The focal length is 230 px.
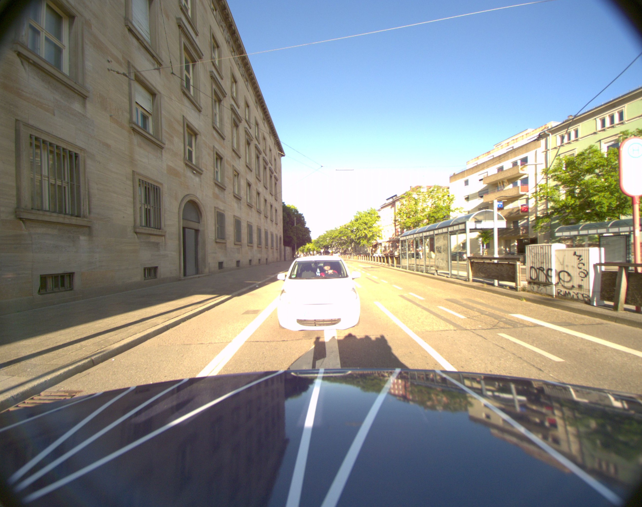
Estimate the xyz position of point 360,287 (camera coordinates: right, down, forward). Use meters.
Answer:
(1.75, 1.46, 10.41)

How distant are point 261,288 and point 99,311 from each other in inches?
240

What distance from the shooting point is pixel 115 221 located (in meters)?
8.11

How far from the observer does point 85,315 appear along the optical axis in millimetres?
5908

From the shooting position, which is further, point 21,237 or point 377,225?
point 377,225

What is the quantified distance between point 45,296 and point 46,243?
1437mm

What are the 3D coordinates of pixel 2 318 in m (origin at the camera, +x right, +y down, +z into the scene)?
(-7.40, 1.45, 5.22)

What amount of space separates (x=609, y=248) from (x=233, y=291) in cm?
2200

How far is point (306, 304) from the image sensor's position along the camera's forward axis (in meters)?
4.10

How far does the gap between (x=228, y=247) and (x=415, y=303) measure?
1485 centimetres

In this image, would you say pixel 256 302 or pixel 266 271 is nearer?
pixel 256 302

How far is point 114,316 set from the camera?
19.2 ft

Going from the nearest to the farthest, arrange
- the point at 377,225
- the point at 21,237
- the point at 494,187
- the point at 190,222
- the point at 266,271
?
1. the point at 21,237
2. the point at 190,222
3. the point at 266,271
4. the point at 494,187
5. the point at 377,225

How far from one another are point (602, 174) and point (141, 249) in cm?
3420

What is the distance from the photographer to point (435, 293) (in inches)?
331

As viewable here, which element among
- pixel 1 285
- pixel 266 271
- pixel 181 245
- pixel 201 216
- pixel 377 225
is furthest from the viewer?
pixel 377 225

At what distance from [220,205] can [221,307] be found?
11084 millimetres

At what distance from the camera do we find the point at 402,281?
1187 cm

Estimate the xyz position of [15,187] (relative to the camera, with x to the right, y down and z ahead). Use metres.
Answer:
(-7.46, -1.65, 5.47)

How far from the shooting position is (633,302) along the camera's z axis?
4556mm

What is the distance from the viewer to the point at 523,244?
3450cm

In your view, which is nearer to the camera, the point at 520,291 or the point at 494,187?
the point at 520,291

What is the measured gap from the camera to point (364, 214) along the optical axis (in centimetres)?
6605
